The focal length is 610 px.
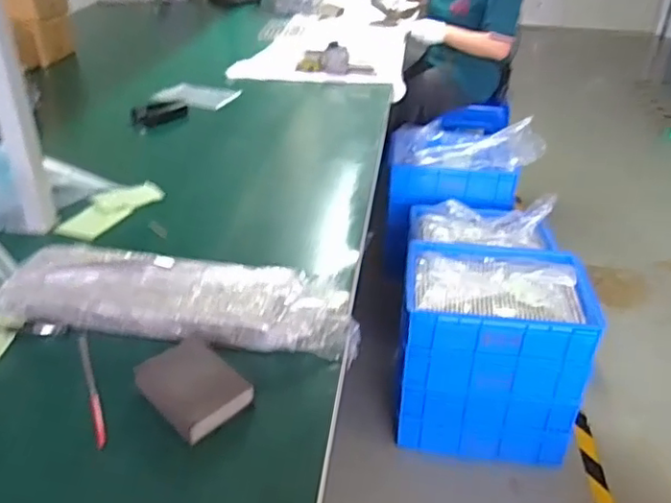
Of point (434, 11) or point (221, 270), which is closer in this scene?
point (221, 270)

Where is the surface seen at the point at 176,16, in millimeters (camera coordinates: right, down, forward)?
(-575, -848, 2211)

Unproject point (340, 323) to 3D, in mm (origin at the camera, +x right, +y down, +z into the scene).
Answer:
(5, 77, 646)

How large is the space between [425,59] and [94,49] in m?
1.113

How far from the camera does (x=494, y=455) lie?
1.371 metres

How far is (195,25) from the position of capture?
2.264 metres

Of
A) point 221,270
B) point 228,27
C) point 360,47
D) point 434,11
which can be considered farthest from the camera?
point 228,27

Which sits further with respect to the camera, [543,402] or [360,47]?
[360,47]

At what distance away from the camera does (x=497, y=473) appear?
4.394ft

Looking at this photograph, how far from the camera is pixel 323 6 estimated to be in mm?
2021

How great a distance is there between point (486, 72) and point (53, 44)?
4.190 feet

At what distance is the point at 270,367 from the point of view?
61.3cm

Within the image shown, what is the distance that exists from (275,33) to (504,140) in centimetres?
73.0

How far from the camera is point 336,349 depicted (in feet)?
2.076

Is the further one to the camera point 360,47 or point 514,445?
point 360,47

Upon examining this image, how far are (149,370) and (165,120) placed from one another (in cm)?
76.6

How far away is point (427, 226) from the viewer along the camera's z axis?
1.648 meters

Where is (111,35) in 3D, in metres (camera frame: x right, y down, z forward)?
(-0.761, -0.733, 2.084)

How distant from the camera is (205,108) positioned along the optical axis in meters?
1.265

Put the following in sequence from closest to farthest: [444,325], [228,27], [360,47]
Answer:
[444,325] → [360,47] → [228,27]

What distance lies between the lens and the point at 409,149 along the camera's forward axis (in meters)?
1.823

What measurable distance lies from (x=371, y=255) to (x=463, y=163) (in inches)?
15.16

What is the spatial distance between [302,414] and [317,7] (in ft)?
5.795
